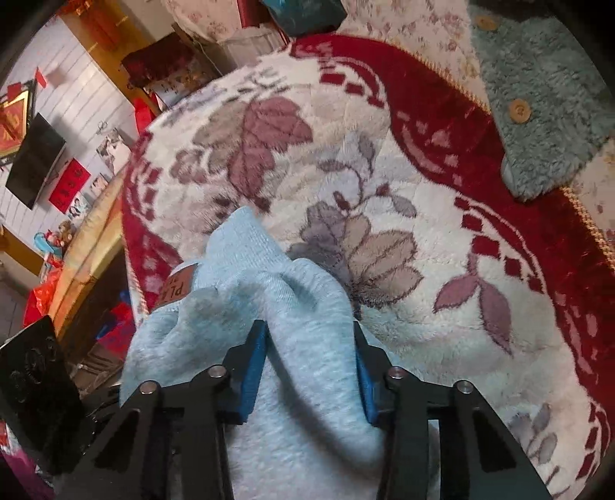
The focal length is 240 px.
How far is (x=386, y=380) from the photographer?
7.2 cm

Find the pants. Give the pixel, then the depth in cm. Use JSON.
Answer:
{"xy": [307, 307], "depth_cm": 11.3}

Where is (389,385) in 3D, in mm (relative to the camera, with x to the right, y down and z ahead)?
(29, 42, 70)

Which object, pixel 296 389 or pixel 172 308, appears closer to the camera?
pixel 296 389

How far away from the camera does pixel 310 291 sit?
0.394 feet

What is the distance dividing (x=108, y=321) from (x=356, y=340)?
737 millimetres

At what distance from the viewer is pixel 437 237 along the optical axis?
0.609 feet

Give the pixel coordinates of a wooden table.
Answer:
(88, 239)

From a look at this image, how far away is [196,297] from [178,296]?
0.032 metres

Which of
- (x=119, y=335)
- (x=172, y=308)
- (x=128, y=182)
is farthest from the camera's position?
(x=119, y=335)

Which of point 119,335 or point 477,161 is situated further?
point 119,335

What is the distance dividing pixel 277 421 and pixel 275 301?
0.056 m

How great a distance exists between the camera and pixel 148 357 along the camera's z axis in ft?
0.327

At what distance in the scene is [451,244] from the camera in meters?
0.177

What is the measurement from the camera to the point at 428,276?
168 mm

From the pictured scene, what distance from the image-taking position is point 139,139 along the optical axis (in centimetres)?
33.8

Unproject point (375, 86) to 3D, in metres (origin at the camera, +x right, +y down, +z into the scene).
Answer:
(0.089, -0.223, 0.222)

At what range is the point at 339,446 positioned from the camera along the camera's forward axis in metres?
0.066

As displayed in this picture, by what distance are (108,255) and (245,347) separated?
550 mm
